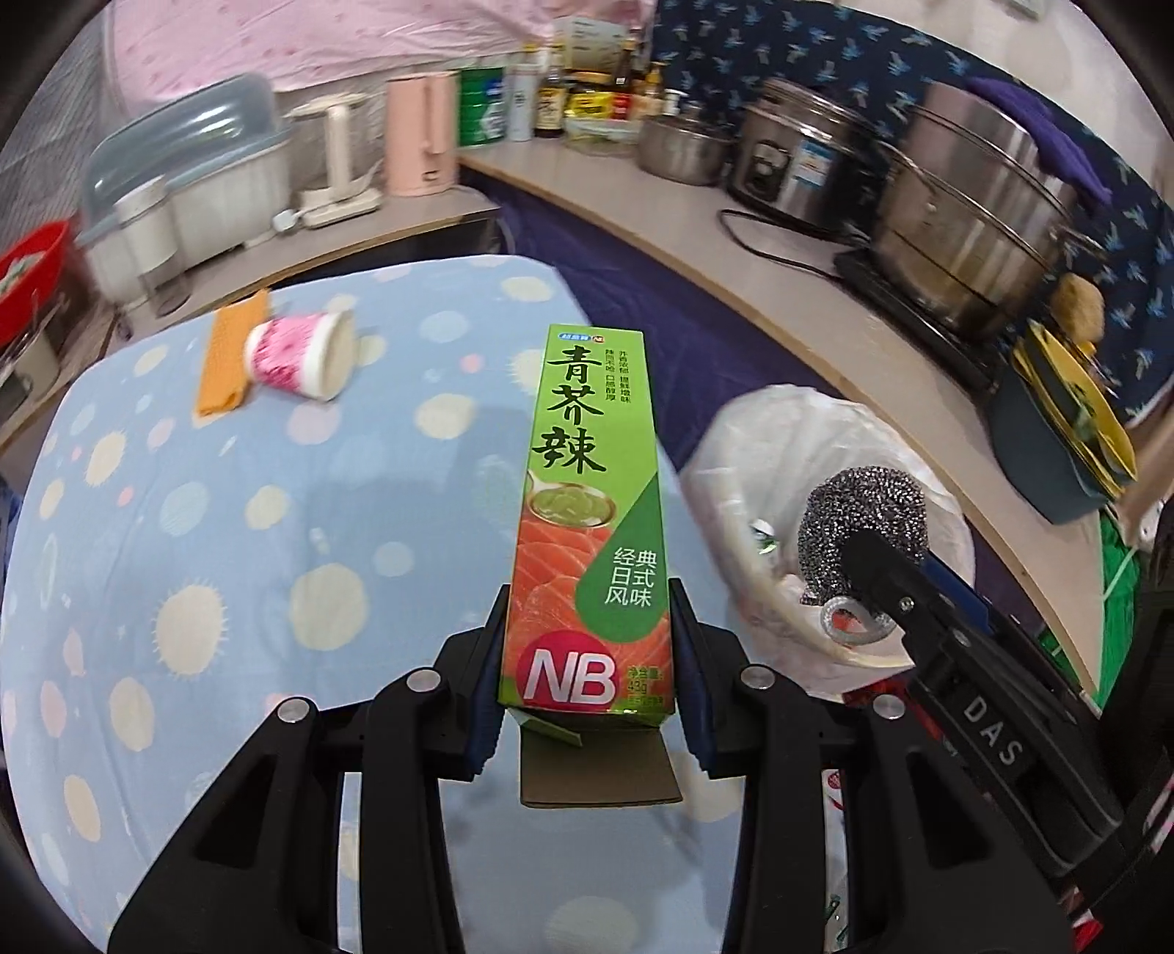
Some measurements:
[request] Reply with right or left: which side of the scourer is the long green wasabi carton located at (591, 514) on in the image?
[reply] left
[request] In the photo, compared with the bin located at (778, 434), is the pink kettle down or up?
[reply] up
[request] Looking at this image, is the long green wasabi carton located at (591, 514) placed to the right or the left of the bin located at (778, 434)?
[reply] left
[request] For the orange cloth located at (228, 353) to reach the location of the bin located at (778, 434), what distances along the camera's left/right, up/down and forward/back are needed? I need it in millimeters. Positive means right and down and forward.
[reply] [+500, +73, +85]
